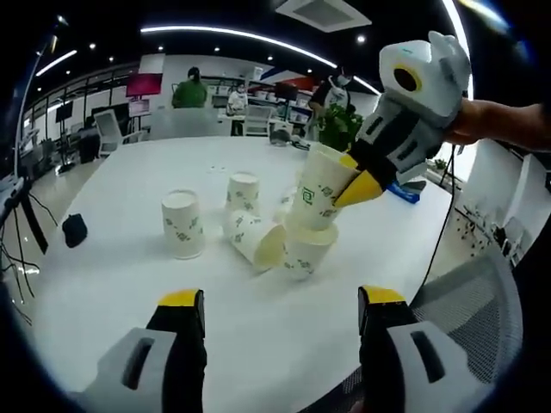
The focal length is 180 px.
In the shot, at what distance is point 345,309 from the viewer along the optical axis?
0.210 metres

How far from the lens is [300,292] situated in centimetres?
22.8

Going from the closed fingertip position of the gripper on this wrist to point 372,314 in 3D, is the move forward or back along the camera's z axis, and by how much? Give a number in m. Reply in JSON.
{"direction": "back", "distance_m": 0.054}

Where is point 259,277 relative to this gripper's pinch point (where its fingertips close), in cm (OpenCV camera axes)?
(-2.6, 4.9, 11.6)

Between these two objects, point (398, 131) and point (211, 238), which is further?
point (211, 238)

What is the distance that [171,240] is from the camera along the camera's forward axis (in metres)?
0.225

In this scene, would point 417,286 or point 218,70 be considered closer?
point 417,286

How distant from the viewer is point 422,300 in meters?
0.234

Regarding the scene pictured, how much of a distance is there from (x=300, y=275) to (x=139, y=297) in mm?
226

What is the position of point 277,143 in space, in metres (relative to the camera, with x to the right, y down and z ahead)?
(-0.011, -0.367, 1.016)

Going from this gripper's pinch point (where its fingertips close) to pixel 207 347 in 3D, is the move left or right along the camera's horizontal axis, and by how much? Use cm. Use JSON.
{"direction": "left", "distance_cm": 7.4}

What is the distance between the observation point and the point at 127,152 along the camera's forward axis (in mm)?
613

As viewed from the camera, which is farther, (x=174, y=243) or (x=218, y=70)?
(x=218, y=70)

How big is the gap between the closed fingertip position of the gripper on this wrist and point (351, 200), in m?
0.099

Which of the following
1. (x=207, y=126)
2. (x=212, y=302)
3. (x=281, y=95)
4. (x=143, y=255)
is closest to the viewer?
(x=212, y=302)

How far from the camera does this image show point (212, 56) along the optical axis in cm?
345.2

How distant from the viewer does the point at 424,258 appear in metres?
0.321

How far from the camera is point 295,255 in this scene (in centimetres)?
21.9

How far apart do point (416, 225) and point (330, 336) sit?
48.4 cm

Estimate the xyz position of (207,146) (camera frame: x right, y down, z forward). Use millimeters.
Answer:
(-347, -286, 791)

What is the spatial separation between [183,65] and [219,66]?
1019 mm

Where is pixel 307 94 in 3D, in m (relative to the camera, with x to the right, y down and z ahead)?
(0.856, -3.408, 4.736)

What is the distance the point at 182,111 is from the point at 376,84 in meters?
5.274

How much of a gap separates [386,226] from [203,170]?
55.7 centimetres

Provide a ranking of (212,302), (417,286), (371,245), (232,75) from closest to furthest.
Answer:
(212,302) < (417,286) < (371,245) < (232,75)

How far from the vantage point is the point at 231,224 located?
0.859 ft

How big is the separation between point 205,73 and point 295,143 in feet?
14.933
